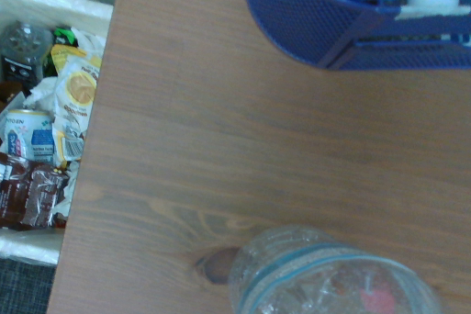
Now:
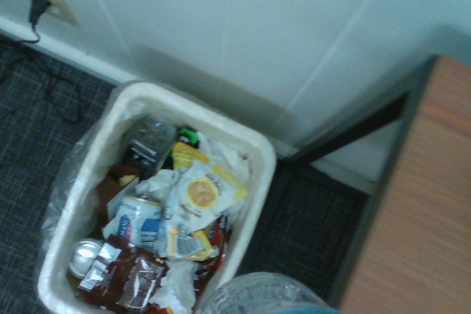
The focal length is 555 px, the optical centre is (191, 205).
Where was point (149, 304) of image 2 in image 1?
[54, 216]
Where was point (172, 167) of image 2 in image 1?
[56, 74]
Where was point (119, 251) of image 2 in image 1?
[10, 167]
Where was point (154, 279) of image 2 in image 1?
[55, 191]
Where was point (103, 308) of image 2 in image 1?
[5, 228]
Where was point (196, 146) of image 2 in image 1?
[74, 45]
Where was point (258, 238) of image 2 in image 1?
hidden
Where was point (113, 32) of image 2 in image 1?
out of view
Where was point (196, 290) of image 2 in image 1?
hidden
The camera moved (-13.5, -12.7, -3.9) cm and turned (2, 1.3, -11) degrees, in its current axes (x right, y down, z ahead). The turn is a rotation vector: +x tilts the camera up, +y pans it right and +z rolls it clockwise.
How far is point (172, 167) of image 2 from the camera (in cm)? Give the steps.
Same point in image 1: (56, 74)
Lens distortion: small
With the camera's turn undone = (56, 74) rotated by (-2, -1.3, 11) degrees = (69, 69)
Shift in x = 69 - 172 = -103 px
Pixels from centre = 69 - 191 = -122 px
Depth = (focal length · move right - pixels from centre · move ahead) / shift = (555 · (-13.5) - (-122) · (-3.9)) / (-103) = (-7492.5 - 475.8) / (-103) = -7968.3 / (-103) = 77.4 cm
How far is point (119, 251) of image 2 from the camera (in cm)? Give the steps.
Same point in image 1: (10, 167)
Lens distortion: small
With the camera's turn undone = (10, 167) rotated by (-2, -1.3, 11) degrees = (5, 151)
Shift in x = 5 - 119 = -114 px
Pixels from centre = 5 - 191 = -186 px
Depth = (focal length · move right - pixels from centre · move ahead) / shift = (555 · (-13.5) - (-186) · (-3.9)) / (-114) = (-7492.5 - 725.4) / (-114) = -8217.9 / (-114) = 72.1 cm
